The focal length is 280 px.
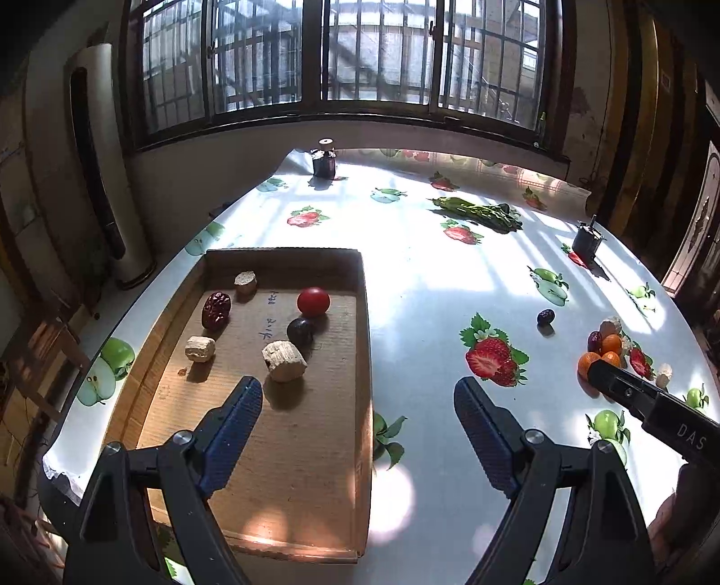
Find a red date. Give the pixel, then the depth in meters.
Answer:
(216, 309), 0.254 meters

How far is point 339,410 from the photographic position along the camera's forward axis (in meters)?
0.205

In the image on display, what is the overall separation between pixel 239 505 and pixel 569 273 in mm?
525

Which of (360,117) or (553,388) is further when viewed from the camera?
(360,117)

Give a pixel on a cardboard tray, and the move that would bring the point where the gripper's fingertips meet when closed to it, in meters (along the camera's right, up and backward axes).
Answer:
(279, 450), offset (-0.058, -0.073, -0.046)

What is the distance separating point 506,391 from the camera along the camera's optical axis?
0.218m

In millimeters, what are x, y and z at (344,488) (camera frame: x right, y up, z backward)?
(-10, -127, -159)

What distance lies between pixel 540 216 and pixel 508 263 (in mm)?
301

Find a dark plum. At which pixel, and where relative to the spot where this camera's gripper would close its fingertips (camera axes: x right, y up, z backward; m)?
[300, 331], offset (-0.051, 0.010, -0.110)

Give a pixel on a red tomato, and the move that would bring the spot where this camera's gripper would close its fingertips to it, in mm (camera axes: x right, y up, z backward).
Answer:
[313,300], offset (-43, 37, -133)

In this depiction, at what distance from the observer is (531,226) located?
1.594ft

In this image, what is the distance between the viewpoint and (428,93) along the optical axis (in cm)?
104.9

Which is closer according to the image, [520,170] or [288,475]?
[288,475]

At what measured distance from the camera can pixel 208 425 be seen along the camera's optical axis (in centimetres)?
7.6

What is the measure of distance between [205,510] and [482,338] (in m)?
0.275

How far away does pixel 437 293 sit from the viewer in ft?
1.030

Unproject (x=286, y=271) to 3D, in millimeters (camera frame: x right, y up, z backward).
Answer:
(-86, 38, -321)

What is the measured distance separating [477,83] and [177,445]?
1582 millimetres

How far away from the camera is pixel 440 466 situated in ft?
0.565

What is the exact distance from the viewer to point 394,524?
0.141 metres

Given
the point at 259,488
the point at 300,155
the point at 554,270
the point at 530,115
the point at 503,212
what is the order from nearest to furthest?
1. the point at 259,488
2. the point at 554,270
3. the point at 503,212
4. the point at 300,155
5. the point at 530,115
